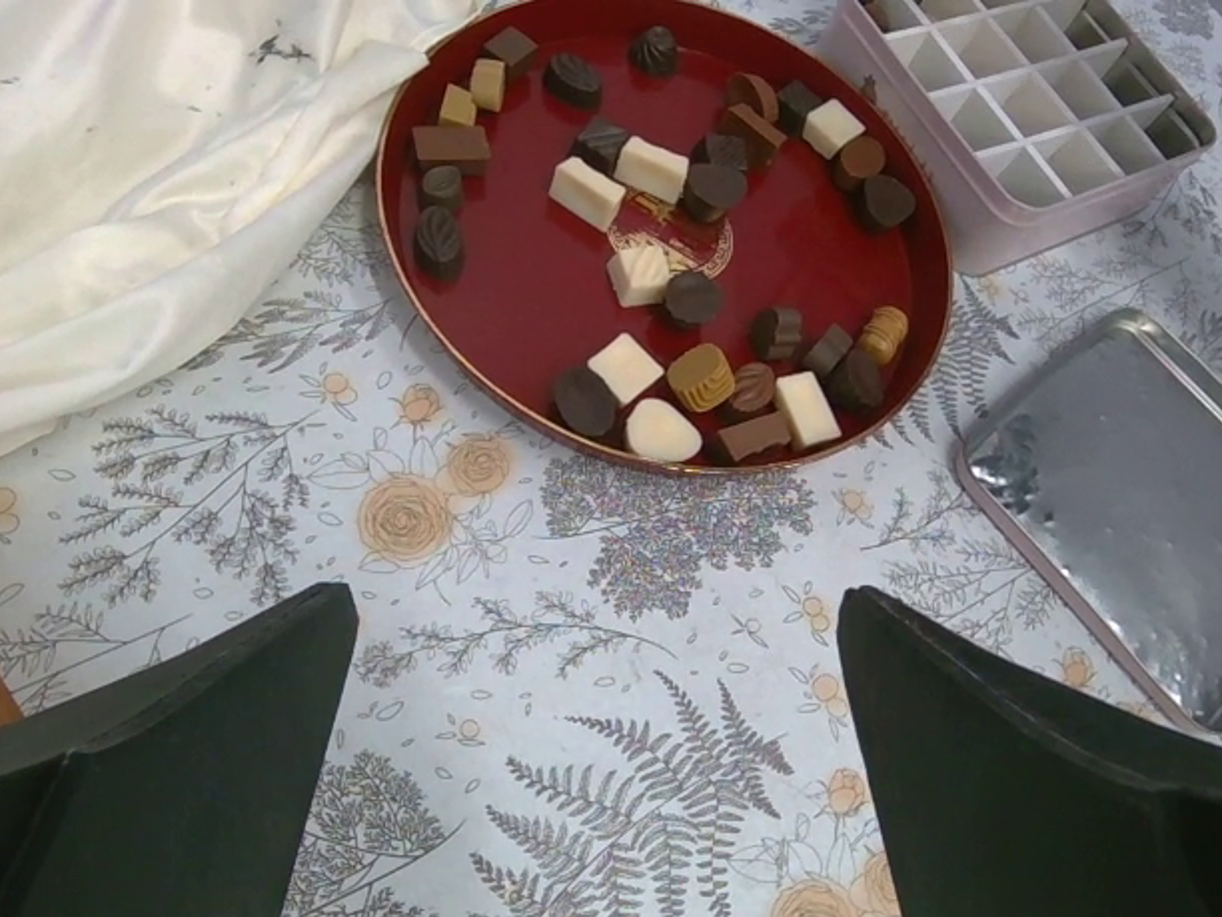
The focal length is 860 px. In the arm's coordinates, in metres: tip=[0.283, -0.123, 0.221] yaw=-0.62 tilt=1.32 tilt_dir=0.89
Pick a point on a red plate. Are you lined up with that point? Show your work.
Red plate: pixel (526, 318)
Going straight down, the gripper lands at: (494, 761)
Offset right in the image ≈ 0.004 m
Offset up in the image ≈ 0.204 m
Image right, in the arm's axes = (cos(yaw), sin(yaw)) = (cos(-0.62), sin(-0.62)) = (0.814, -0.581)
Image up, in the arm's axes = (-sin(yaw), cos(yaw)) = (0.581, 0.814)
Move = offset right * image right + offset up * image up = 0.004 * (0.814, -0.581) + 0.204 * (0.581, 0.814) = (0.122, 0.164) m
Goal = tip + move = (0.283, -0.123) + (0.122, 0.164) = (0.405, 0.041) m
Length of the move = sqrt(0.122^2 + 0.164^2) = 0.204 m
Lined up (within 0.02 m)? 0.204 >= 0.02, so no
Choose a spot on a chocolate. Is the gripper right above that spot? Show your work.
Chocolate: pixel (572, 78)
Going straight down, the gripper lands at: (494, 761)
Offset right in the image ≈ 0.020 m
Offset up in the image ≈ 0.352 m
Image right, in the arm's axes = (cos(yaw), sin(yaw)) = (cos(-0.62), sin(-0.62)) = (0.814, -0.581)
Image up, in the arm's axes = (-sin(yaw), cos(yaw)) = (0.581, 0.814)
Move = offset right * image right + offset up * image up = 0.020 * (0.814, -0.581) + 0.352 * (0.581, 0.814) = (0.221, 0.275) m
Goal = tip + move = (0.283, -0.123) + (0.221, 0.275) = (0.504, 0.152) m
Length of the move = sqrt(0.221^2 + 0.275^2) = 0.353 m
Lined up (within 0.02 m)? 0.353 >= 0.02, so no
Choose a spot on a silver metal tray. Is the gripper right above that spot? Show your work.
Silver metal tray: pixel (1161, 508)
Going straight down, the gripper lands at: (494, 761)
Offset right in the image ≈ 0.348 m
Offset up in the image ≈ 0.138 m
Image right, in the arm's axes = (cos(yaw), sin(yaw)) = (cos(-0.62), sin(-0.62)) = (0.814, -0.581)
Image up, in the arm's axes = (-sin(yaw), cos(yaw)) = (0.581, 0.814)
Move = offset right * image right + offset up * image up = 0.348 * (0.814, -0.581) + 0.138 * (0.581, 0.814) = (0.363, -0.090) m
Goal = tip + move = (0.283, -0.123) + (0.363, -0.090) = (0.646, -0.213) m
Length of the move = sqrt(0.363^2 + (-0.090)^2) = 0.374 m
Lined up (within 0.02 m)? 0.374 >= 0.02, so no
